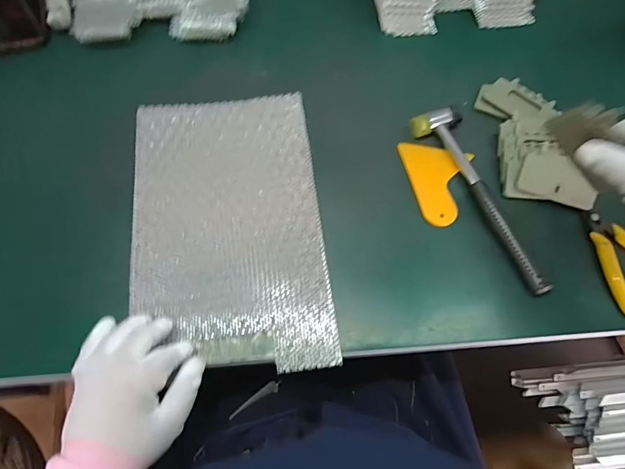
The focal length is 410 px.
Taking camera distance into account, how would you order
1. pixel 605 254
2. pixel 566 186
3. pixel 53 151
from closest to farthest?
1. pixel 605 254
2. pixel 566 186
3. pixel 53 151

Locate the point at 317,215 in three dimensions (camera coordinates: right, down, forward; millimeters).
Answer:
(5, -20, 454)

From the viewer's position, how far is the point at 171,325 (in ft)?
1.279

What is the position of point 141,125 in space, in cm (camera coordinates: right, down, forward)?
(-20.8, -13.2, 50.0)

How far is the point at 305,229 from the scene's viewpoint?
0.449m

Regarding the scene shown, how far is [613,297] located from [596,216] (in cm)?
8.8

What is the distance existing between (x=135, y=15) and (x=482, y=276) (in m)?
0.531

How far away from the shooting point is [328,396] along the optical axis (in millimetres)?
424

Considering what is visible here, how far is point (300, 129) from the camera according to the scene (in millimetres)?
504

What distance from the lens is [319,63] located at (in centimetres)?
57.2

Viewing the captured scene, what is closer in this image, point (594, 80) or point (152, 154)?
point (152, 154)

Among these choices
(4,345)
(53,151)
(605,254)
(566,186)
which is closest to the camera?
(605,254)

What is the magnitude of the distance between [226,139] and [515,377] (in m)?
0.491

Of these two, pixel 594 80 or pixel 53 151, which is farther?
pixel 594 80

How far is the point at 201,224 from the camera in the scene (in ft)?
1.481

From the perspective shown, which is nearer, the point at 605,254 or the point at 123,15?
the point at 605,254

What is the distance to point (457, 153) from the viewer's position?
479 mm

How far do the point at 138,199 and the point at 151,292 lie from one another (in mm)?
111

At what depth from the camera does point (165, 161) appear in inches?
19.02

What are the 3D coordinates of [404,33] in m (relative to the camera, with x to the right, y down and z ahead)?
(0.125, -0.275, 0.578)

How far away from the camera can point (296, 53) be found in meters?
0.565

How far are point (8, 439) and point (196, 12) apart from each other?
2.989ft

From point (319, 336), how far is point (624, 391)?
39.2cm
